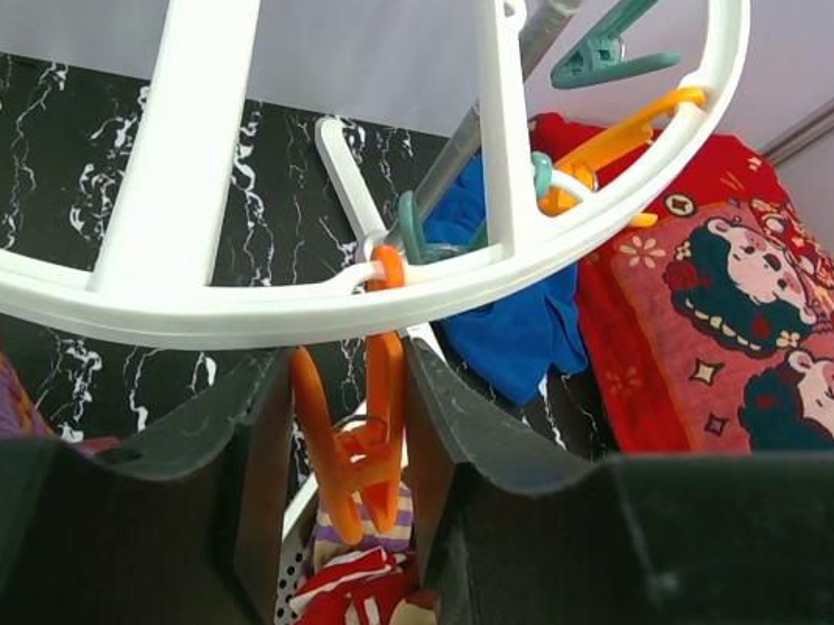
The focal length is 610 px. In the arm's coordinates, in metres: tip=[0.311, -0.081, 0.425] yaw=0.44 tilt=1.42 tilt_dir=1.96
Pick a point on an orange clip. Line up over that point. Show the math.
Orange clip: pixel (356, 460)
Where the gripper would land: (353, 349)
Gap right in the image ≈ 0.003 m
Gap up in the image ≈ -0.026 m
Image right, in the arm's axes = (cos(yaw), sin(yaw)) = (cos(0.44), sin(0.44)) = (0.905, 0.426)
Image up, in the arm's axes = (-sin(yaw), cos(yaw)) = (-0.426, 0.905)
Move = gap right * image right + gap up * image up = 0.003 * (0.905, 0.426) + (-0.026) * (-0.426, 0.905) = (0.014, -0.022) m
Goal = tip + move = (0.311, -0.081) + (0.014, -0.022) = (0.325, -0.103) m
Distance to move = sqrt(0.014^2 + (-0.022)^2) = 0.026 m
Lined up before moving (within 0.02 m)? 0.026 >= 0.02, so no
